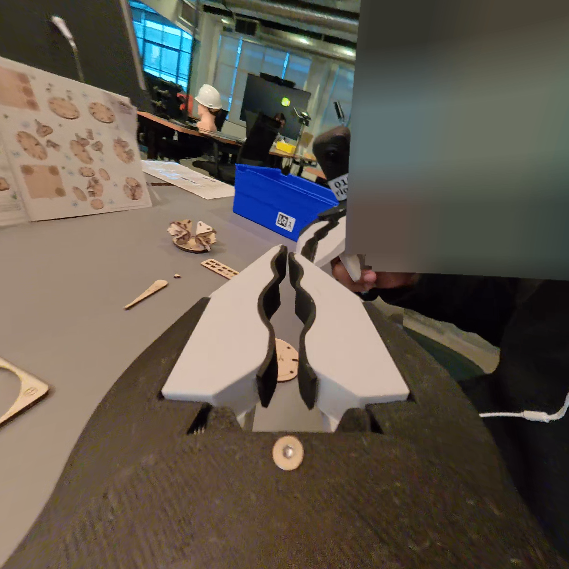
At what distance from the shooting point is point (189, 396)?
6.6 cm

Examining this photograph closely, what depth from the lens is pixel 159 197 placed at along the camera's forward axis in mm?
527

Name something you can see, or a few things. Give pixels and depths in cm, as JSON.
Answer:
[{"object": "blue bin", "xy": [275, 198], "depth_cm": 52.8}, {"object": "wooden disc", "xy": [284, 359], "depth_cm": 25.0}, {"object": "grey worktop", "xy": [67, 285], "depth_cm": 24.9}]

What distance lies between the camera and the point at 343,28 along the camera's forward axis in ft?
13.701

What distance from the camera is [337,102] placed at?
4.335m

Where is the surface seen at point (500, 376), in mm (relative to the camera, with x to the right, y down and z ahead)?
(200, 84, 234)

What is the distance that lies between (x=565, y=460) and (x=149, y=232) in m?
0.475

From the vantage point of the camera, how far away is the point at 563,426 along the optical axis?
16.9 cm

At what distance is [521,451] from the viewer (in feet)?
0.599

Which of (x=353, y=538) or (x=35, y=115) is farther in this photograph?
(x=35, y=115)

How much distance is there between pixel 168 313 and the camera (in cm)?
25.9

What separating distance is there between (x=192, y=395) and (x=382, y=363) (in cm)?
5.1

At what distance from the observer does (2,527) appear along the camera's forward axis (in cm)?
11.9

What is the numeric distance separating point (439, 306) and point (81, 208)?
0.509m

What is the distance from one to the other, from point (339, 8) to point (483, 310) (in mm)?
5510

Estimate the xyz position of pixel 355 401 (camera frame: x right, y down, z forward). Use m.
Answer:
(0.018, 0.029, 0.065)

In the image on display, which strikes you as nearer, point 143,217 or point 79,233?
point 79,233

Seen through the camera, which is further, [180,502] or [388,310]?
[388,310]
